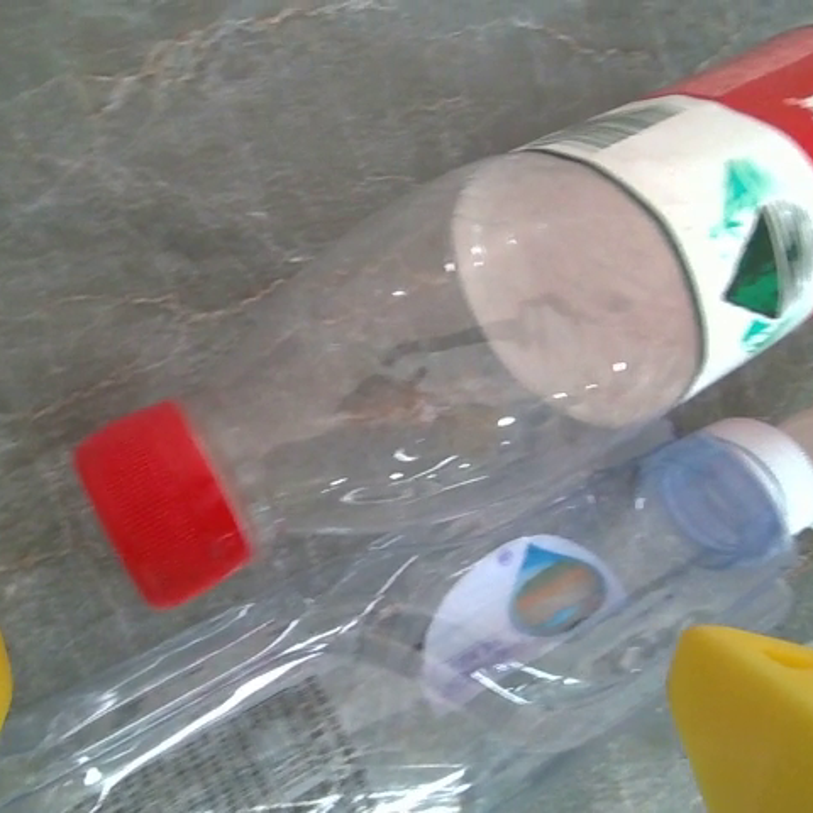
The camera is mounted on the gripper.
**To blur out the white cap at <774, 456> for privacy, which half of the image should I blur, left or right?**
right

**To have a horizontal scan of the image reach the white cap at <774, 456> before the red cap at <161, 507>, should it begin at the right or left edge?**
right

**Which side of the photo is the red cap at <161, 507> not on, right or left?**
right

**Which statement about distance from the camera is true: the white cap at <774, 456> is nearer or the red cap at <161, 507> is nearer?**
the red cap is nearer

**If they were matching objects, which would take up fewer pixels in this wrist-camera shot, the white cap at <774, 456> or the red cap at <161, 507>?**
the white cap

